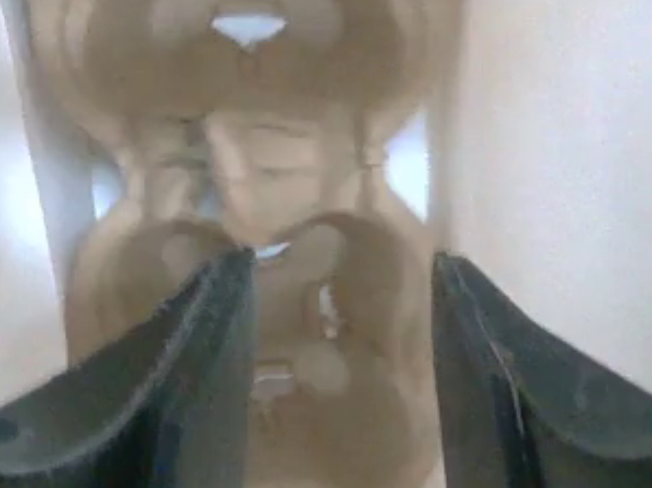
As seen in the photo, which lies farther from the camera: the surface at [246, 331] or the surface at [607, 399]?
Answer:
the surface at [246, 331]
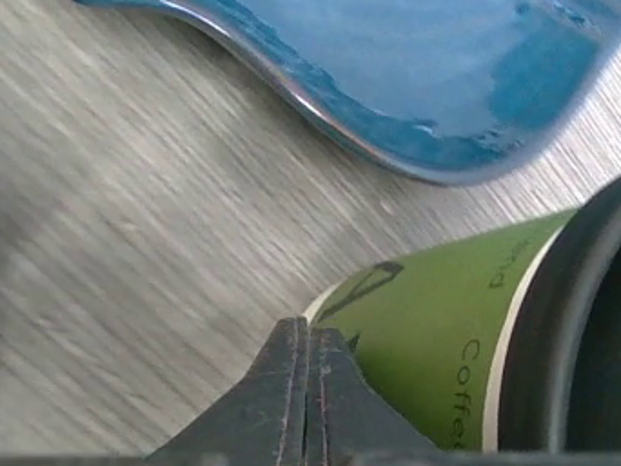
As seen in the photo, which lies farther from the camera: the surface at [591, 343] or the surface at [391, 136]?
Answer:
the surface at [391, 136]
